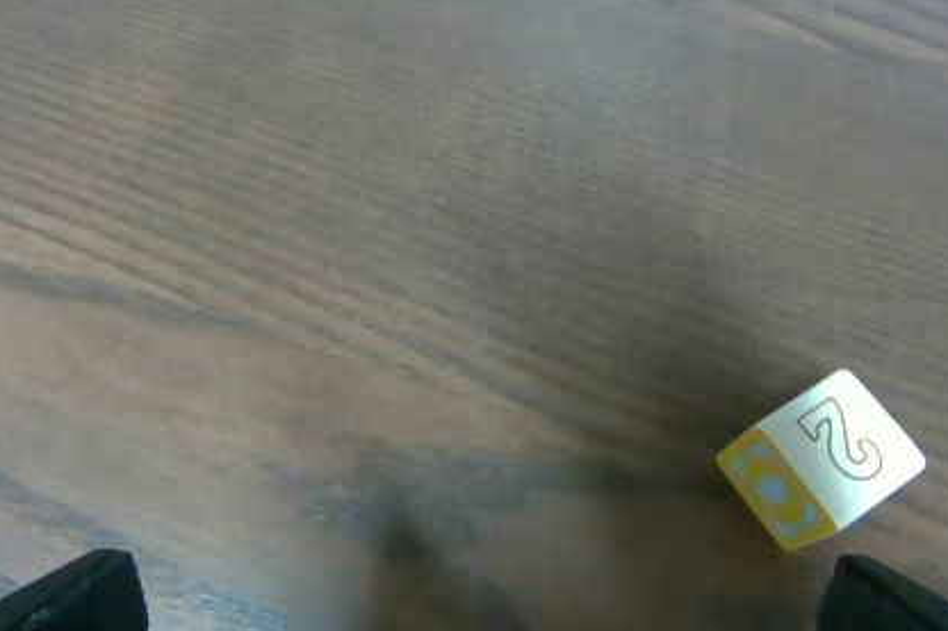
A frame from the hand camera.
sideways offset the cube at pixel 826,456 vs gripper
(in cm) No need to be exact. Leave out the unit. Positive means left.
-8

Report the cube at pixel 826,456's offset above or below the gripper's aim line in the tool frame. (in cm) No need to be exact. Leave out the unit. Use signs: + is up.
-3

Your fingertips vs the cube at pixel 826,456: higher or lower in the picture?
lower

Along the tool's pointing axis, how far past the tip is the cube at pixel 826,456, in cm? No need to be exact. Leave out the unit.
7

